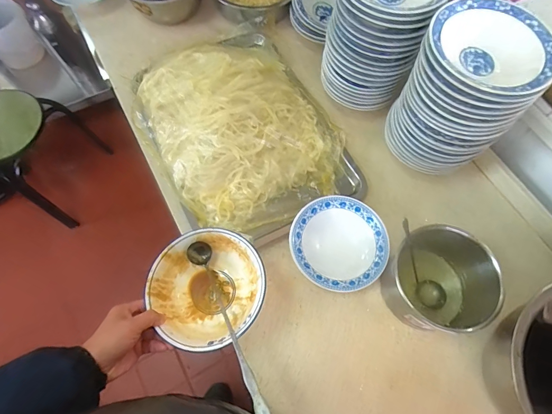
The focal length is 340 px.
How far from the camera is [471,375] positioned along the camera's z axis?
539 millimetres

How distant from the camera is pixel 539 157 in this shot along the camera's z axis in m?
0.63

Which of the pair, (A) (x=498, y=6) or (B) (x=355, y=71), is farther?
(B) (x=355, y=71)

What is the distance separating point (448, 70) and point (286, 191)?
33.0cm

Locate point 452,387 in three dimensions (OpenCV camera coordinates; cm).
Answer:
(27.8, 28.5, 53.3)

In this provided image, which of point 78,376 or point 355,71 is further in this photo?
point 355,71

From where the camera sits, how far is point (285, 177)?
25.23 inches

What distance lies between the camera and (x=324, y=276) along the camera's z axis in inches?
22.18

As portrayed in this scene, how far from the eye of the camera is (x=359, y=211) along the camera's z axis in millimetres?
608

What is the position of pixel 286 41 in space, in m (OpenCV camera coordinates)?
(0.025, -0.386, 0.790)

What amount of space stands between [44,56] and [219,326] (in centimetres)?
182.6

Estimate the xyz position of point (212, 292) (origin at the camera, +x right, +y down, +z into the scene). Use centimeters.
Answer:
(-9.2, 12.5, 49.1)

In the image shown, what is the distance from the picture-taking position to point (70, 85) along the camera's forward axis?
1.47 m

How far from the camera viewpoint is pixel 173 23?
2.804 feet

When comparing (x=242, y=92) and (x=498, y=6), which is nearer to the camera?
(x=498, y=6)

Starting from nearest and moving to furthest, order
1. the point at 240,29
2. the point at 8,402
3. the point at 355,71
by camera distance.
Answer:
the point at 8,402
the point at 355,71
the point at 240,29

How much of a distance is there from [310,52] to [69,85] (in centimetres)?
120.0

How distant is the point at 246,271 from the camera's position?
492mm

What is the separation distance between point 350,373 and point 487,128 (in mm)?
425

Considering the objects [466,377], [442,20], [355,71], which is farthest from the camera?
[355,71]

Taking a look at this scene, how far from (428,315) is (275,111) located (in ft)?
1.49

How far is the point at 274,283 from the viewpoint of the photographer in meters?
0.59

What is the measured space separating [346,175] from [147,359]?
1027 millimetres
